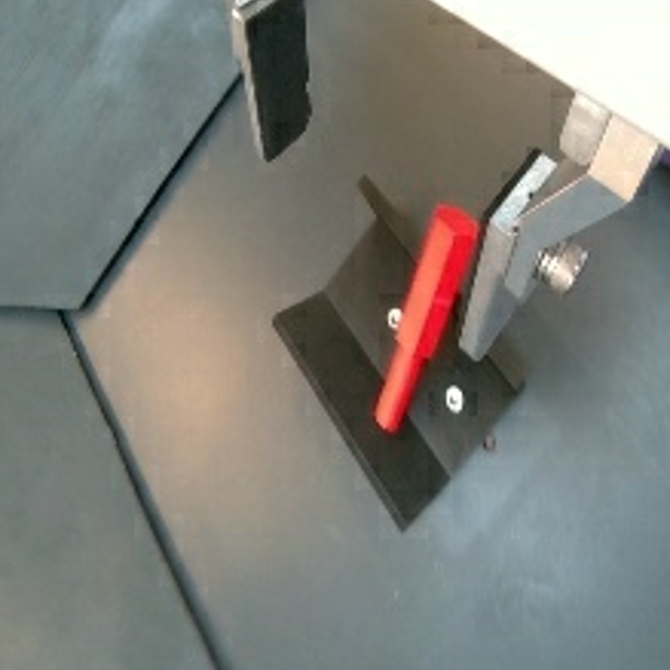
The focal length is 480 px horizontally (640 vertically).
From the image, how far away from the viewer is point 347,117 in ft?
1.08

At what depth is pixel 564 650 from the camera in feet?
0.81

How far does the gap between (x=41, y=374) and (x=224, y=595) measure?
0.19 metres

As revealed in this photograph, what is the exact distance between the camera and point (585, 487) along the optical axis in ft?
0.83

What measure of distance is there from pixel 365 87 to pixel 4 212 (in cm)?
27.7

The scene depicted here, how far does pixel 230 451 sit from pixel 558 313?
0.22 m

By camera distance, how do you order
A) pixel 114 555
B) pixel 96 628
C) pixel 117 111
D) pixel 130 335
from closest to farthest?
pixel 96 628, pixel 114 555, pixel 117 111, pixel 130 335

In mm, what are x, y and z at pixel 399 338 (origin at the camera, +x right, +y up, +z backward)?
(33, -1, -243)

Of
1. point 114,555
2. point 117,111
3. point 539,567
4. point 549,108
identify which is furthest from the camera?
point 117,111

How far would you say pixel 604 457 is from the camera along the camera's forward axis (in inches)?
9.87

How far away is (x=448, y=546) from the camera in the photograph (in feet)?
0.90

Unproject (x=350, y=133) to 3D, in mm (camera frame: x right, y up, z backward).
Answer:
(11, 105, -327)

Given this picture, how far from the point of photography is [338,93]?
334mm

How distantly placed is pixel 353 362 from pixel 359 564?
0.09m

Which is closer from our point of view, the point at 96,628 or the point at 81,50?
the point at 96,628

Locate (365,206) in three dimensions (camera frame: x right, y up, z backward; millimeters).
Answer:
(20, 64, -317)

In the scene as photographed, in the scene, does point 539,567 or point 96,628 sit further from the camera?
point 96,628

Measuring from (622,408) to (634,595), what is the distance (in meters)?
0.07

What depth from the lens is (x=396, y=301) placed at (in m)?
0.29

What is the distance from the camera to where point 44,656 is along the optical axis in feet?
0.95

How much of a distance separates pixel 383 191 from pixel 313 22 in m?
0.12

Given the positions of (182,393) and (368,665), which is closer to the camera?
(368,665)

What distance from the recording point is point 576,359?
261mm
